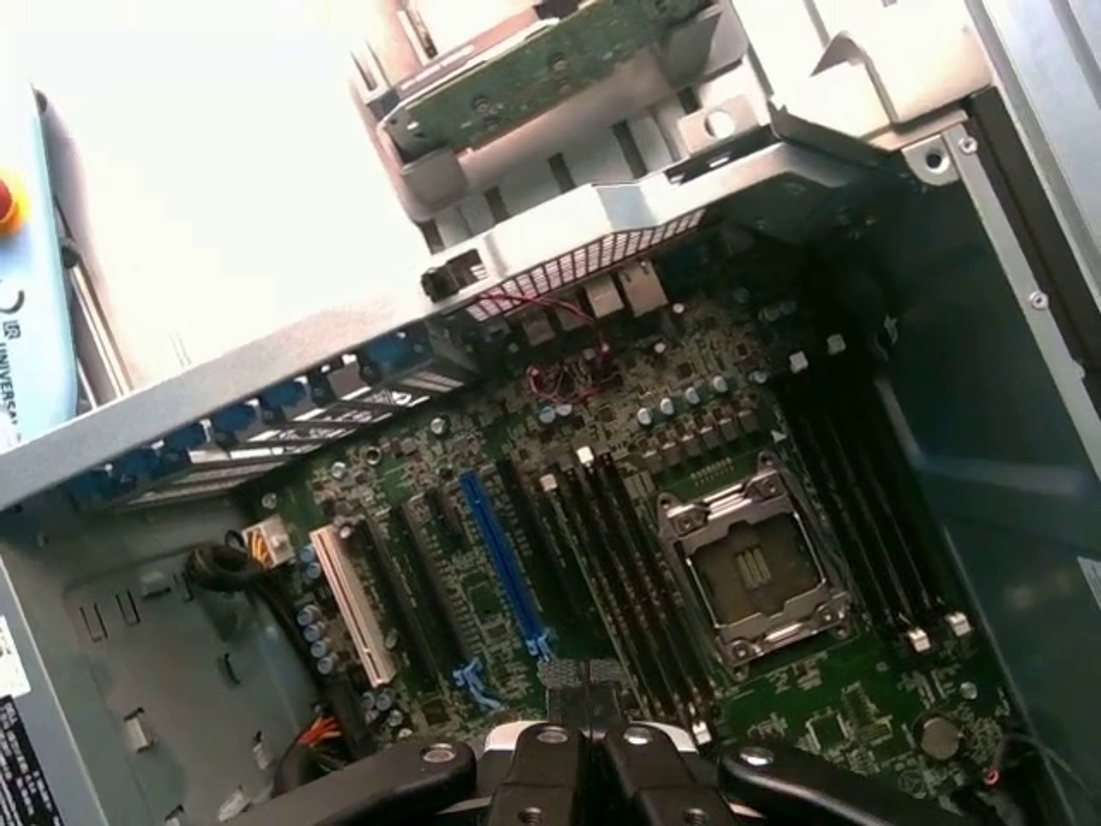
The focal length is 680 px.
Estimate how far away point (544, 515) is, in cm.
35.3
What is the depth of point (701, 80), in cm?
37.0
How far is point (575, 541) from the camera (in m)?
0.333
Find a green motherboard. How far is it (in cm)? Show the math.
Position in the image: (499, 515)
Edges: (365, 713), (900, 482)
Size in the image = √((900 - 365)² + (713 - 482)²) = 583 px
True size ≈ 30.0 cm
Distance from the camera = focal length · true size / size in the image = 680 · 30.0 / 583 = 35.0 cm
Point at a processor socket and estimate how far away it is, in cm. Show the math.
Position in the image: (747, 549)
Edges: (721, 489), (788, 644)
Size in the image = √((788 - 721)² + (644 - 489)²) = 169 px
True size ≈ 8.5 cm
Distance from the camera = focal length · true size / size in the image = 680 · 8.5 / 169 = 34.2 cm
